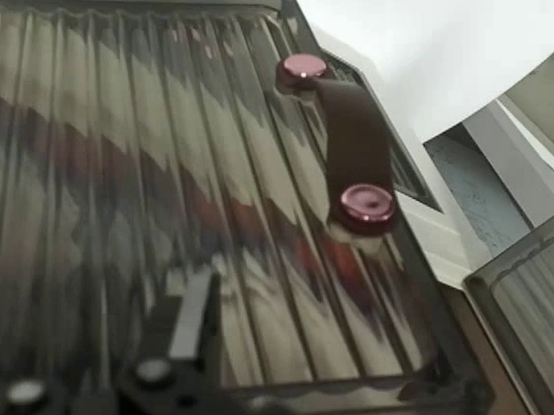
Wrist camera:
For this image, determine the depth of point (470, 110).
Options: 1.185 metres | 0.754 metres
0.754 metres

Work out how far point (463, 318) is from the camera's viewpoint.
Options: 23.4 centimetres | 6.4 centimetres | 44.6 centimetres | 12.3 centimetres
44.6 centimetres

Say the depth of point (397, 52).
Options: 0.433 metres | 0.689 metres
0.689 metres

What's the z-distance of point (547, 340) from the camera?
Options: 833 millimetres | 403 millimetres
403 millimetres

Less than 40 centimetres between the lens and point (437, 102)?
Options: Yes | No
No

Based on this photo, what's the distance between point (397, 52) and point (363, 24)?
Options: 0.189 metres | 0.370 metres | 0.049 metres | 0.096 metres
0.049 metres

